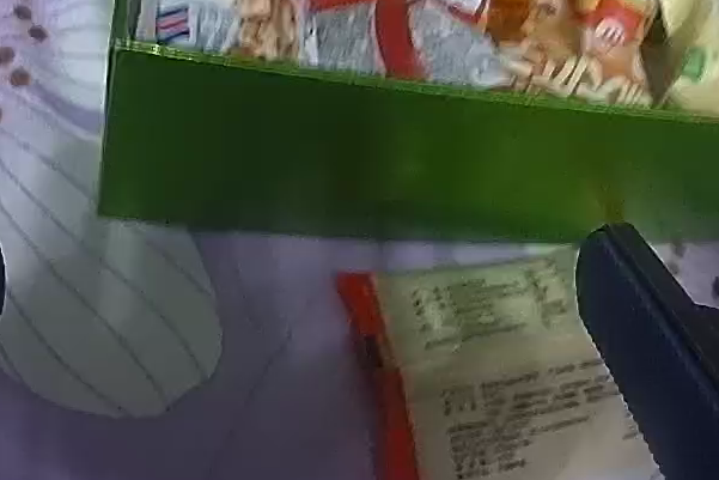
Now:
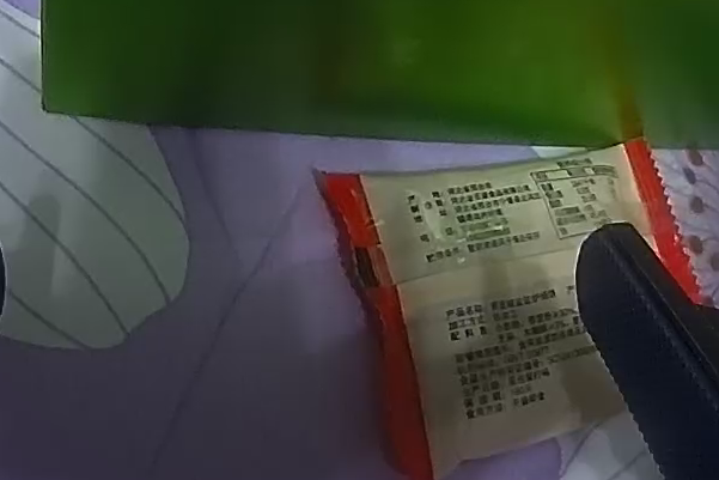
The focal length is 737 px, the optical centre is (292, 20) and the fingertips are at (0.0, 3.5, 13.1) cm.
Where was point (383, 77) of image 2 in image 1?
[393, 193]
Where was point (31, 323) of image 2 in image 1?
[84, 394]
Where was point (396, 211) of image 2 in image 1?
[401, 305]
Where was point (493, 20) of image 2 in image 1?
[486, 154]
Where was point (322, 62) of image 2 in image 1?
[340, 186]
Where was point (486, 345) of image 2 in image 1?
[475, 418]
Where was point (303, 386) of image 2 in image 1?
[315, 448]
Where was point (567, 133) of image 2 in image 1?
[557, 232]
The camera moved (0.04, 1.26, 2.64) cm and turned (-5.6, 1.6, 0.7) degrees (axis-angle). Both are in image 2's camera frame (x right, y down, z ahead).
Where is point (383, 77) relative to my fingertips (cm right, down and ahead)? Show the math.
In image 1: (393, 193)
Lens distortion: too large to triangulate
Estimated depth ≈ 15.0 cm
Right of the camera = (x − centre x) × depth / focal length = (383 − 292) × 15.0 / 737 = 1.9 cm
Down from the camera = (y − centre y) × depth / focal length = (77 − 20) × 15.0 / 737 = 1.2 cm
From the fingertips = (right, down, depth) − fingertips = (1.9, 1.2, 15.0) − (0.0, 3.5, 13.1) = (1.9, -2.3, 1.9) cm
Would closing now pinch that exact spot? no
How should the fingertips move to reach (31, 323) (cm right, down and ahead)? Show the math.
In image 1: (84, 394)
Lens distortion: significant, but it mostly cancels in the depth
With the camera's turn undone = (84, 394) rotated by (5.6, -1.6, -0.7) degrees = (75, 312)
Shift in x = 75 − 31 = 44 px
Pixels from centre = 75 − 292 = -217 px
Depth = (focal length × move right − pixels from centre × move ahead) / shift = (737 × 0.04 − (-217) × 2.64) / 44 = (29.48 − (-572.88)) / 44 = 602.36 / 44 = 13.7 cm
Right of the camera ≈ -5.4 cm
Down from the camera ≈ 6.3 cm
From the fingertips = (right, down, depth) − fingertips = (-5.4, 6.3, 13.7) − (0.0, 3.5, 13.1) = (-5.4, 2.8, 0.6) cm
Would closing now pinch that exact spot? no
